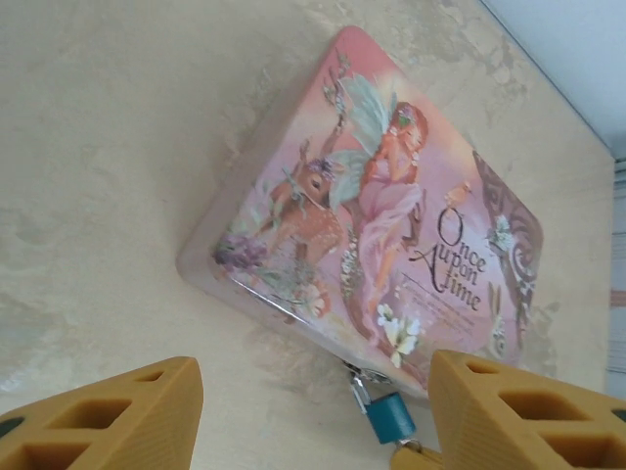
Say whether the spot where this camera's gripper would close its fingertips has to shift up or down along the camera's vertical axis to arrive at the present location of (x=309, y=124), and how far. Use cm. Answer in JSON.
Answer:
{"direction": "up", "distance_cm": 9.3}

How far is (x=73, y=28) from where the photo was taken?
0.226 m

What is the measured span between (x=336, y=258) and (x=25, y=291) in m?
0.165

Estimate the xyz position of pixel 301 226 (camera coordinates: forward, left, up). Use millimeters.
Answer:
(196, 4, 4)

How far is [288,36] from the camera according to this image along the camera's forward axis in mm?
312

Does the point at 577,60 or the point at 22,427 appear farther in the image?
the point at 577,60

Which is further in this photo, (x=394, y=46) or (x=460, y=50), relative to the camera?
(x=460, y=50)

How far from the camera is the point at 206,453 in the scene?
0.239m

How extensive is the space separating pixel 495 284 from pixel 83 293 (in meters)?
0.272

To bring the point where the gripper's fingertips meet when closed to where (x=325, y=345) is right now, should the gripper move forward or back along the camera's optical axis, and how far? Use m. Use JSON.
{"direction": "forward", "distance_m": 0.113}

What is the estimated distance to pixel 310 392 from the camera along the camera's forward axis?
11.19 inches

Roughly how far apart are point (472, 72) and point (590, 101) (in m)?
0.342

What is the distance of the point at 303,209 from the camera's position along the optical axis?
0.197m

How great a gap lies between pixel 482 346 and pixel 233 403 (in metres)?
0.174

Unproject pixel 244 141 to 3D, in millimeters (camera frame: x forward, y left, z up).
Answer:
(279, 48, 68)

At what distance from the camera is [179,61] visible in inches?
10.21

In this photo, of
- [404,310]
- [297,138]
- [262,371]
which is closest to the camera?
[297,138]

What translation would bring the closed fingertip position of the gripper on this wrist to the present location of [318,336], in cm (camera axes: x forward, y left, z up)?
(10.4, -0.3, -1.7)

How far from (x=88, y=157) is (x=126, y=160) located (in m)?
0.021

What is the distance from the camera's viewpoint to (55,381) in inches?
7.94

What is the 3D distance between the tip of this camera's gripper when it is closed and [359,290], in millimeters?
121

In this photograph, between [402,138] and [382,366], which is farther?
[402,138]

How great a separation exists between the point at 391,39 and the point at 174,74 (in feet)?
0.760

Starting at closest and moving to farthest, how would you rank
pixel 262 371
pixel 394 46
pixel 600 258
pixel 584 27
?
pixel 262 371
pixel 394 46
pixel 584 27
pixel 600 258

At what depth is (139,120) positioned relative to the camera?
0.241 meters

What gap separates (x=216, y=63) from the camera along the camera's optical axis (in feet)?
0.900

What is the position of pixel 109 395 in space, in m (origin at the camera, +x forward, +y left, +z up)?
(0.072, 0.038, -0.030)
